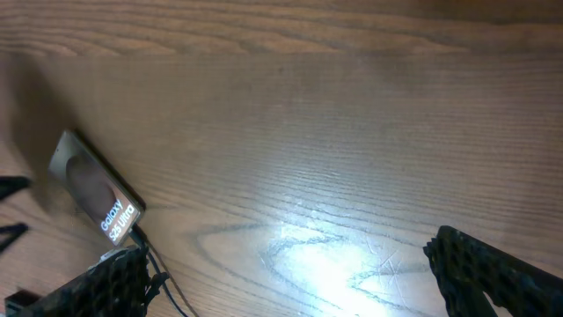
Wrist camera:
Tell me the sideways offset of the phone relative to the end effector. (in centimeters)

23.0 left

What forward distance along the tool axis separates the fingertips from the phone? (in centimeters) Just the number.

24.7

